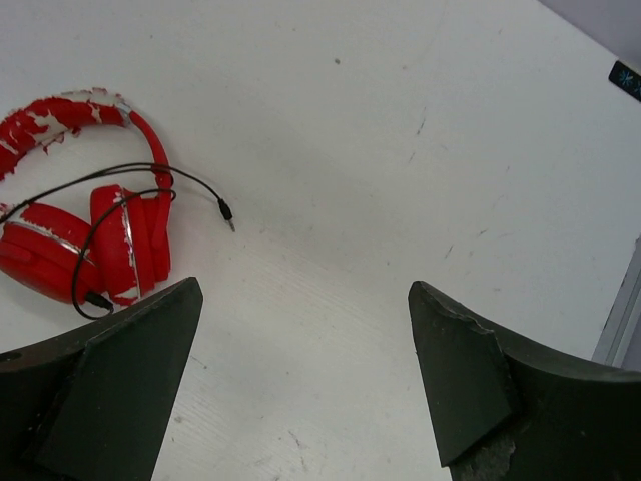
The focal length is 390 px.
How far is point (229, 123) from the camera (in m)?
0.38
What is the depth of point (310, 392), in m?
0.35
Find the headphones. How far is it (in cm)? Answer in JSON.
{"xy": [70, 260], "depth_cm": 27.3}
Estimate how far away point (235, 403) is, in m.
0.34
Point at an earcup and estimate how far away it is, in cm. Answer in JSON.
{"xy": [43, 239], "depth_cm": 26.9}
